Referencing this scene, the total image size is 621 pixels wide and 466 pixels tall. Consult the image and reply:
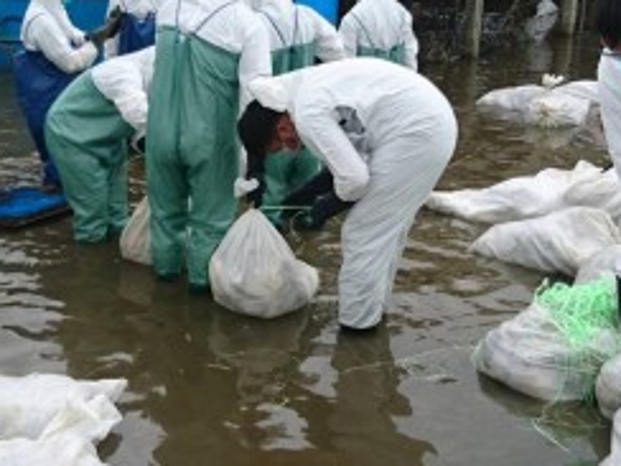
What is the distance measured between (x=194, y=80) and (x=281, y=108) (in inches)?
25.4

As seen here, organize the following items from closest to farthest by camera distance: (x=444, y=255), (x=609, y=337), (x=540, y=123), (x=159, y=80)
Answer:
1. (x=609, y=337)
2. (x=159, y=80)
3. (x=444, y=255)
4. (x=540, y=123)

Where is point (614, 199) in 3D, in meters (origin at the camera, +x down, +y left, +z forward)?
(-0.18, -1.64, 5.31)

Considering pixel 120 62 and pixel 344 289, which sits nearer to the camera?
pixel 344 289

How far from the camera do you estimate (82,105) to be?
5079 millimetres

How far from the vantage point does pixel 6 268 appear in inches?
194

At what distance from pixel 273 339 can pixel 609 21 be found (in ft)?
7.11

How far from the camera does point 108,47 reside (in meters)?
7.83

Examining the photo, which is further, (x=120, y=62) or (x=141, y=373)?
(x=120, y=62)

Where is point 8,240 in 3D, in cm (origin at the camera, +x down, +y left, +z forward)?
(4, 170, 535)

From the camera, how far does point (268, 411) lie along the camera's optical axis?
3.56 meters

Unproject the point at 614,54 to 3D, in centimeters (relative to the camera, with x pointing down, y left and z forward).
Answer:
(-48, -82, 264)

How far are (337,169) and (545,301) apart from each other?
96 cm

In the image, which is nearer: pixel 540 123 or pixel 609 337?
pixel 609 337

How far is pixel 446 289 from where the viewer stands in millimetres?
4770

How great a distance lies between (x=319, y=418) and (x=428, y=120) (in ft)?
4.11

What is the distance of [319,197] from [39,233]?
7.04ft

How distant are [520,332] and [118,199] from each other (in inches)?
102

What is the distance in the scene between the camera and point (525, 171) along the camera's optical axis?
7099mm

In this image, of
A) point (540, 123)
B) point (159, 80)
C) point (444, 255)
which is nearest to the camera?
point (159, 80)

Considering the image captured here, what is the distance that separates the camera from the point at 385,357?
158 inches

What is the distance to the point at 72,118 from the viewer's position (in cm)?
510

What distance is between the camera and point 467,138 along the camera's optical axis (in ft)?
26.8
